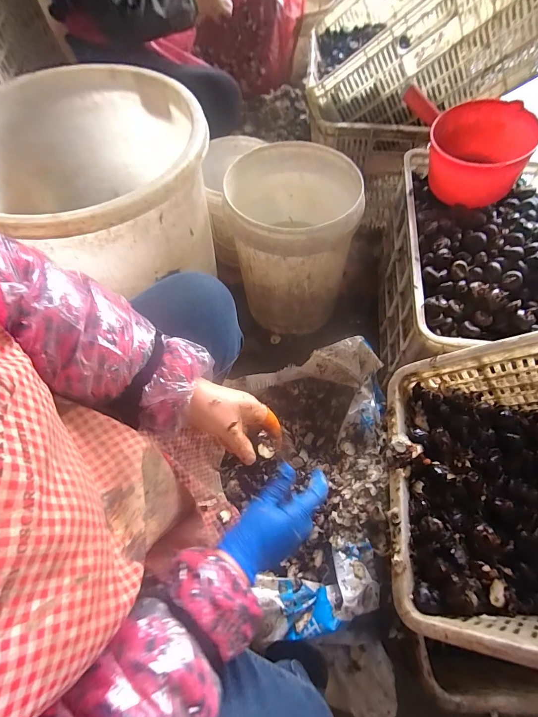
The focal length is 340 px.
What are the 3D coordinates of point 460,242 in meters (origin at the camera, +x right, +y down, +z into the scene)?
(0.394, -0.226, 0.713)

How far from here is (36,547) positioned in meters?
0.175

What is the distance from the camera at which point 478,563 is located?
41.4 centimetres

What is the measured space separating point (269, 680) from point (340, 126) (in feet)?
3.956

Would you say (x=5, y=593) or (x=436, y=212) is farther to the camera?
(x=436, y=212)

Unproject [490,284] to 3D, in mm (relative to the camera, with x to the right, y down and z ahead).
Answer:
(431, -134, 660)

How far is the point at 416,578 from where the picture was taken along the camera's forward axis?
0.415 meters

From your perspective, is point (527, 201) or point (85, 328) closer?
point (85, 328)

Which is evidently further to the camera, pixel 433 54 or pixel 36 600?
pixel 433 54

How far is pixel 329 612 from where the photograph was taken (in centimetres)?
47.9

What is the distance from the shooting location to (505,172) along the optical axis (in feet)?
2.329

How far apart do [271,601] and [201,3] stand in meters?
1.463

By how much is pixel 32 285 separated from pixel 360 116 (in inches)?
40.32

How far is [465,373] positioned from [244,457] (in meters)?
0.362

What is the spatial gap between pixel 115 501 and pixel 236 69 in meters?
1.434

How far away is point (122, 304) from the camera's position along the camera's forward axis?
1.238 ft

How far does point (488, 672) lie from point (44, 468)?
79.2 cm

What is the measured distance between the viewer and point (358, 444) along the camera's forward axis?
0.680 m

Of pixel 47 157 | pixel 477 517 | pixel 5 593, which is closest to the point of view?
pixel 5 593

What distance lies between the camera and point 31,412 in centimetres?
22.2

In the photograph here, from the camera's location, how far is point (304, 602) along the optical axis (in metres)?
0.515

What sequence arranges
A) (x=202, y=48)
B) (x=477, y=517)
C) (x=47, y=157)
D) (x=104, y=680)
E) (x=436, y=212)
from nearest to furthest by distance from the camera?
(x=104, y=680), (x=477, y=517), (x=436, y=212), (x=47, y=157), (x=202, y=48)

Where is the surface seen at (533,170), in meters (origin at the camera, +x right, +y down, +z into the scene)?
(0.685, -0.468, 0.910)
